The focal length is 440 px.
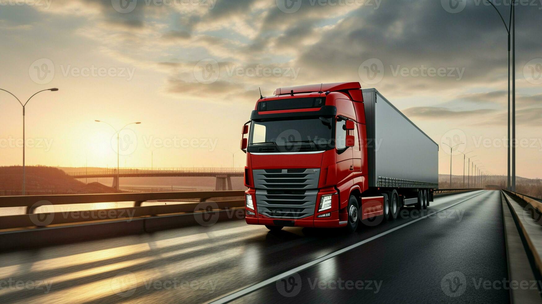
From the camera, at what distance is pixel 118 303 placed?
15.9 feet

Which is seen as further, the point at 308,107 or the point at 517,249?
the point at 308,107

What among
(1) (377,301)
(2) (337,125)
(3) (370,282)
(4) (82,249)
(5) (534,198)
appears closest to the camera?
(1) (377,301)

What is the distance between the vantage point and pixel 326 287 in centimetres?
572

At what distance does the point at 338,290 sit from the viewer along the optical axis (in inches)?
221

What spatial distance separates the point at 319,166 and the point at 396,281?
14.2 feet

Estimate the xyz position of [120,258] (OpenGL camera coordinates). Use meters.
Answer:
(-2.67, -1.88, -7.73)

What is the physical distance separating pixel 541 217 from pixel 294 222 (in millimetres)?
9490

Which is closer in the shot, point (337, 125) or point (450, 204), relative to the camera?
point (337, 125)

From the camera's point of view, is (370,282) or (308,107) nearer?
(370,282)

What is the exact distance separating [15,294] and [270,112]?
23.5 ft

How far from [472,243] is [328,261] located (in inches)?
172

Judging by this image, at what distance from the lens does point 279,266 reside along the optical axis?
711cm

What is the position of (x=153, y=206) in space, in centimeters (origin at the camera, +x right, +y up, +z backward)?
(-348, -161, -1293)

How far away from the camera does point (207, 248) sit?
8.96 metres

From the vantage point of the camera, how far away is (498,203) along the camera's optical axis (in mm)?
33219

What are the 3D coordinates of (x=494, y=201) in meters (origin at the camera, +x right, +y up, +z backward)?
(18.26, -4.07, -35.81)

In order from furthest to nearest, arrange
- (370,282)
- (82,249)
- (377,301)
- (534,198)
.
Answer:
(534,198) > (82,249) > (370,282) > (377,301)

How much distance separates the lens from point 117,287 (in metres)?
5.62

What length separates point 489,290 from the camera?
5715mm

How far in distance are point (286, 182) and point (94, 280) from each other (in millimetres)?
5319

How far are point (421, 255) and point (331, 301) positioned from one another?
12.9ft

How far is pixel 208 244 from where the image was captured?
949cm
